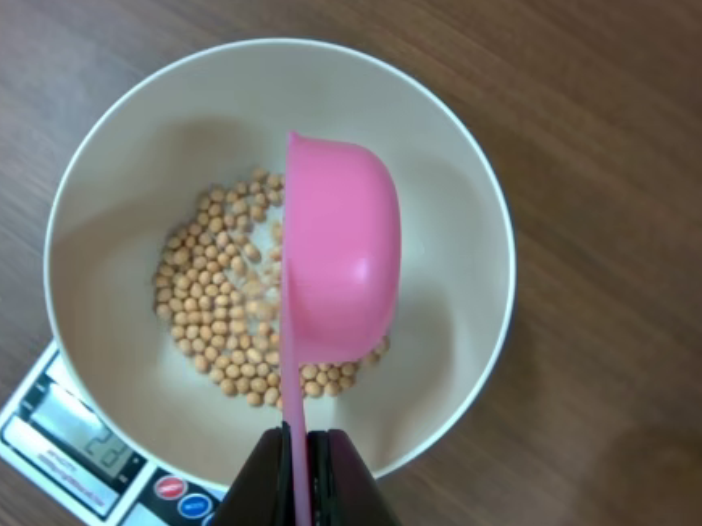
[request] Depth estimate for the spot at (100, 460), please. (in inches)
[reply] The depth is 9.4 inches.
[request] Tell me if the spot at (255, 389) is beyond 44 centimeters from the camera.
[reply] No.
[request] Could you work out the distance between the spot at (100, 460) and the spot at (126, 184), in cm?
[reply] The distance is about 13.2 centimeters.
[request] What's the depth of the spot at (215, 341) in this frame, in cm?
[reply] Estimated at 22.6 centimeters.
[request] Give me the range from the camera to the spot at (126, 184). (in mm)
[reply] It's roughly 210 millimeters from the lens.
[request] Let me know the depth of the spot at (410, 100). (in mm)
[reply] It's about 208 millimeters away.
